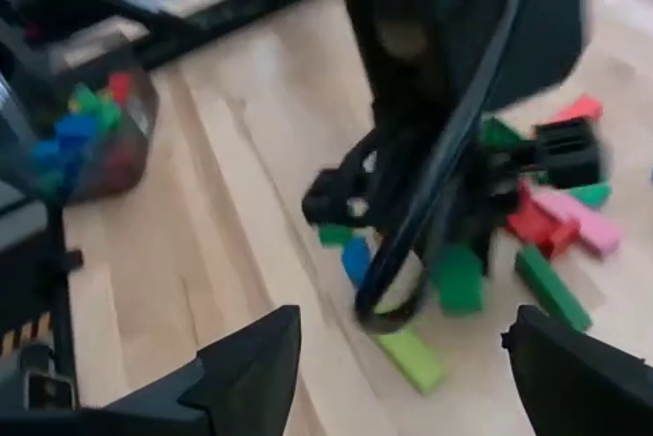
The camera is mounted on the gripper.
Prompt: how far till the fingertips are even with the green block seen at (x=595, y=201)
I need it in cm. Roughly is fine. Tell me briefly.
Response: The green block seen at (x=595, y=201): 26 cm.

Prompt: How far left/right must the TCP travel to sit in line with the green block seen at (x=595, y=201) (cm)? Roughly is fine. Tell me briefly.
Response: Roughly 18 cm to the right for the green block seen at (x=595, y=201).

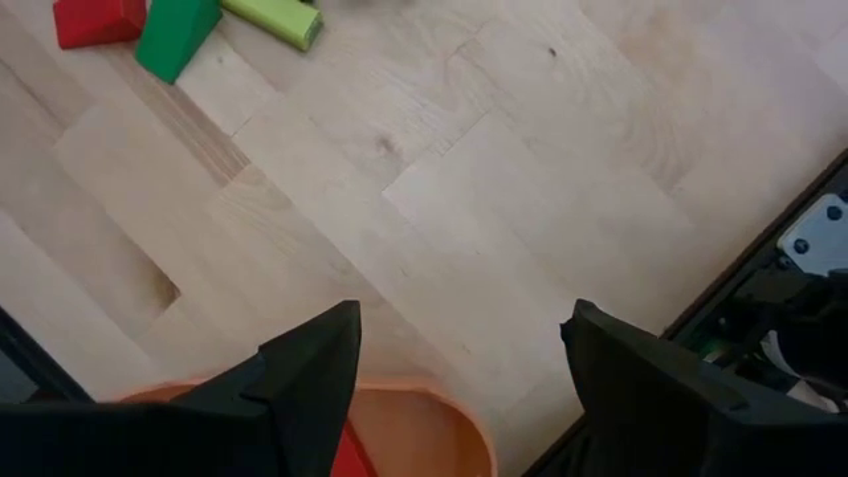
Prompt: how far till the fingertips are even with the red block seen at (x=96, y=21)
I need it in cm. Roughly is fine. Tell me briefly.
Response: The red block seen at (x=96, y=21): 20 cm.

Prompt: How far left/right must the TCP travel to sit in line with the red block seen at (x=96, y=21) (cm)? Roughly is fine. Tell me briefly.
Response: Roughly 22 cm to the left for the red block seen at (x=96, y=21).

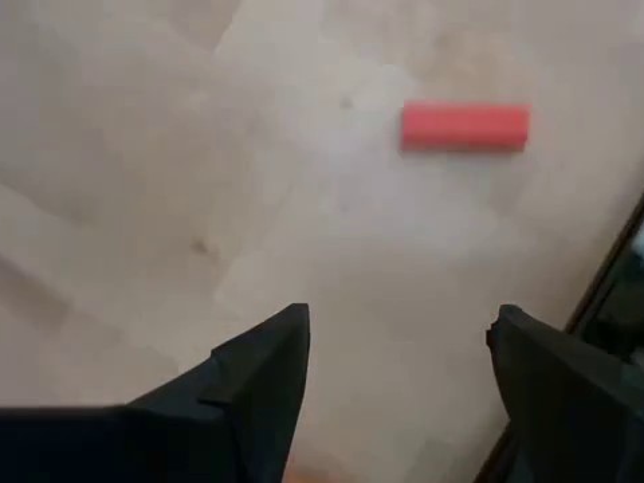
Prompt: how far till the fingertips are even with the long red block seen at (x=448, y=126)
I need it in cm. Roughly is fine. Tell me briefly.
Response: The long red block seen at (x=448, y=126): 18 cm.

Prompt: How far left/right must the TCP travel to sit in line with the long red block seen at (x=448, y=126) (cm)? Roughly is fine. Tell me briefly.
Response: Roughly 4 cm to the right for the long red block seen at (x=448, y=126).

